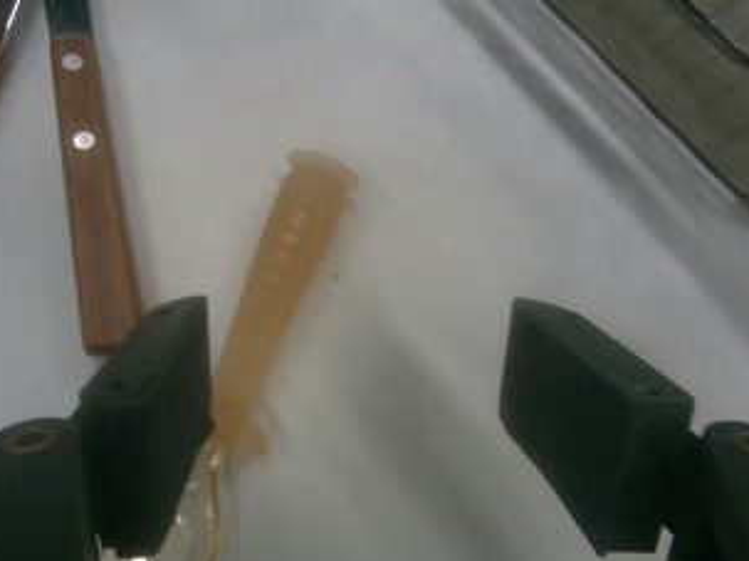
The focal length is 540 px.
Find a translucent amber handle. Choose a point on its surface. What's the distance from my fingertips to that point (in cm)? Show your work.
Where the fingertips would meet: pixel (350, 327), depth ~ 11.2 cm
Translucent amber handle: pixel (317, 184), depth ~ 13.9 cm
Ahead = object depth - fingertip depth = 13.9 - 11.2 = 2.7 cm
Right of the fingertips ~ -0.6 cm
Down from the fingertips ~ -3.5 cm
Total distance = sqrt(ahead**2 + right**2 + down**2) = sqrt(2.7**2 + (-0.6)**2 + (-3.5)**2) = 4.5 cm
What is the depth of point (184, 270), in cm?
15.5
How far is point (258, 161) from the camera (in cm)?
16.1
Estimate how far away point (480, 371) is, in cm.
14.2
